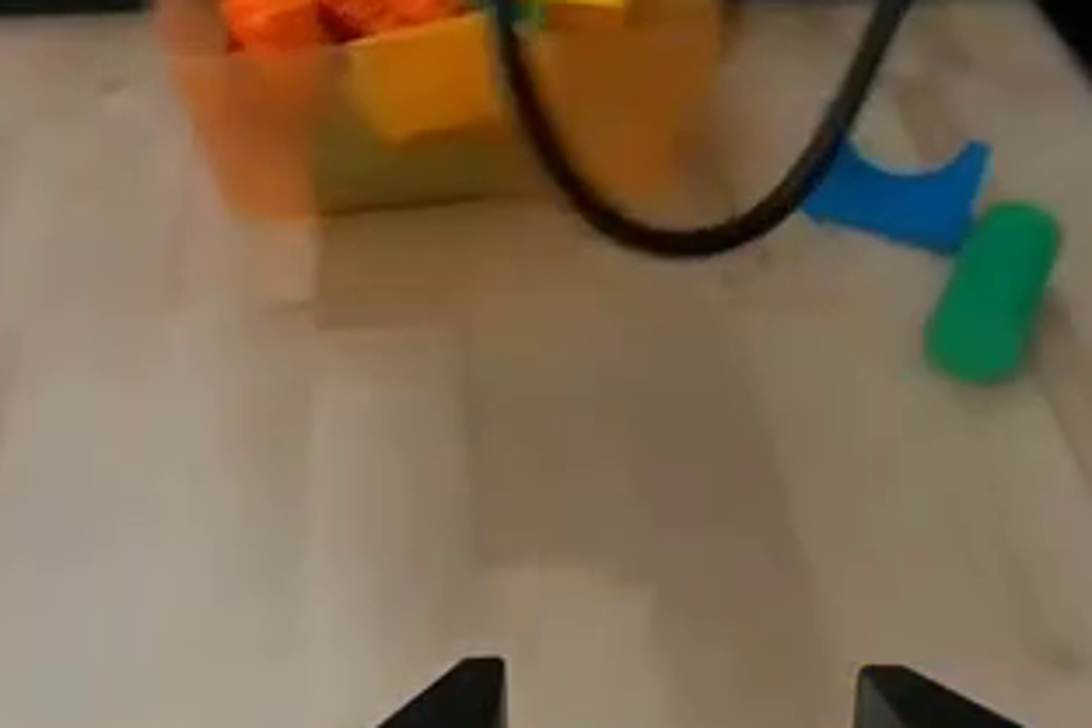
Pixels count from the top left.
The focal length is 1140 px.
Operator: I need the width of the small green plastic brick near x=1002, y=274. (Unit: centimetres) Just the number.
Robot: 3.1
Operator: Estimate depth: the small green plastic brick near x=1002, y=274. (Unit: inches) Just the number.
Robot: 14.1
